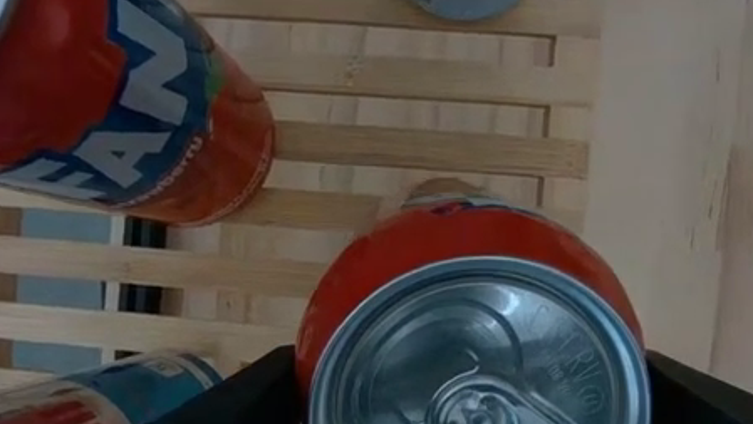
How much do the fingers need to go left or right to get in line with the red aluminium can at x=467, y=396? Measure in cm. 0.4 centimeters to the left
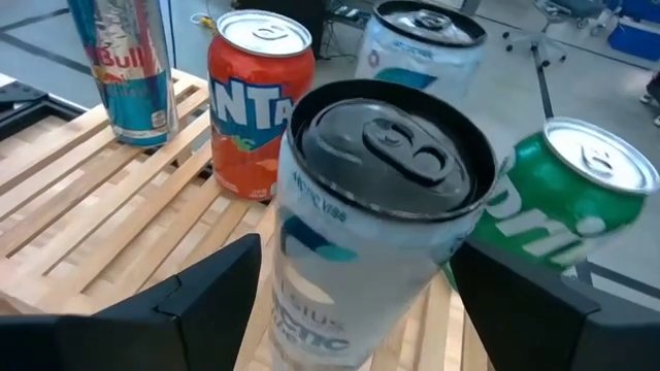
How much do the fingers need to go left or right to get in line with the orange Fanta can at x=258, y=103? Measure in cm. 5.1 centimeters to the left
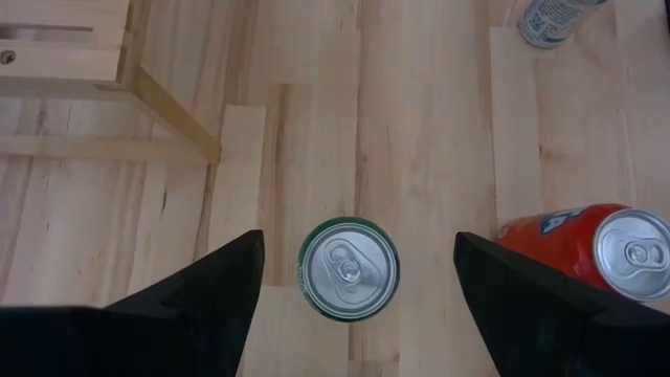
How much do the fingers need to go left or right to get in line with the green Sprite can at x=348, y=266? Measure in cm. 0.4 centimeters to the left
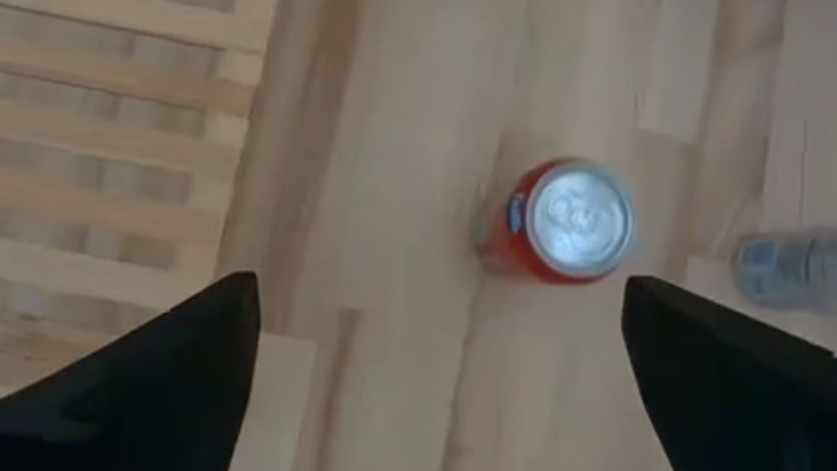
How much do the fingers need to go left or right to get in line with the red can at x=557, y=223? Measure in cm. 6.5 centimeters to the right
